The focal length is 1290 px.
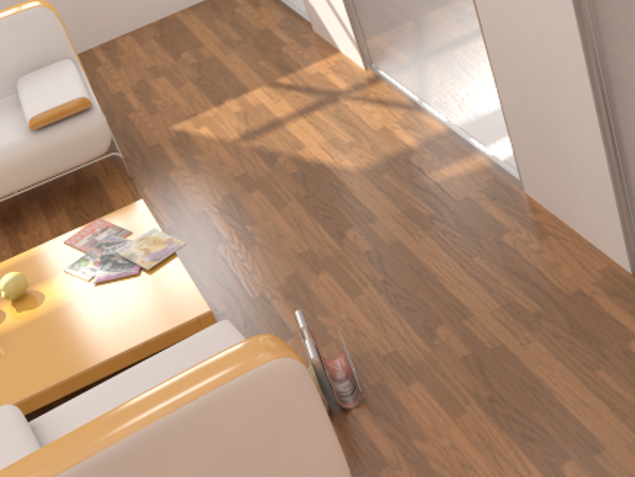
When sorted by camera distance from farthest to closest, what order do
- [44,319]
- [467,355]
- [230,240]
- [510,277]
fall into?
1. [230,240]
2. [44,319]
3. [510,277]
4. [467,355]

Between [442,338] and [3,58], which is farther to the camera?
[3,58]

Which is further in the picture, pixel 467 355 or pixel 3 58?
pixel 3 58

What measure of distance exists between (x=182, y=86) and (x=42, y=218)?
3.73ft

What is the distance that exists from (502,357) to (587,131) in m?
0.70

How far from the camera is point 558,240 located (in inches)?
164

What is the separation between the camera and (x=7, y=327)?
450 cm

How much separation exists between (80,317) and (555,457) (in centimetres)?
182

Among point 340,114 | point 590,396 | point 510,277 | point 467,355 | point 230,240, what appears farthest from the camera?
point 340,114

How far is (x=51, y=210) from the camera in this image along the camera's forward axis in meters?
5.59

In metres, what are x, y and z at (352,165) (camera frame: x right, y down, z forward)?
(0.14, -0.29, 5.07)

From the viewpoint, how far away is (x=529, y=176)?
436cm

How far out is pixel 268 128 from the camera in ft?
18.4

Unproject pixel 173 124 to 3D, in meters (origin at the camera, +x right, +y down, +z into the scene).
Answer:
(-0.65, -0.51, 5.97)

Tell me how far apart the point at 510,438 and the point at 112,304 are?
159cm

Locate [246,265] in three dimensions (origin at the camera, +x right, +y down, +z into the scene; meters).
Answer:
(-0.25, 0.10, 4.66)

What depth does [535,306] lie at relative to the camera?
389 cm

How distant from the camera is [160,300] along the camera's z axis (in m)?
4.33

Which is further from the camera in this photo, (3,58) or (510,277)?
(3,58)

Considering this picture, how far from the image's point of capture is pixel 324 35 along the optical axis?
6.25m

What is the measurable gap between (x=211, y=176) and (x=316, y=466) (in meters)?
2.49

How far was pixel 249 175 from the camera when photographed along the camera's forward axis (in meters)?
5.28

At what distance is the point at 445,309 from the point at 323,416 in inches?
43.5
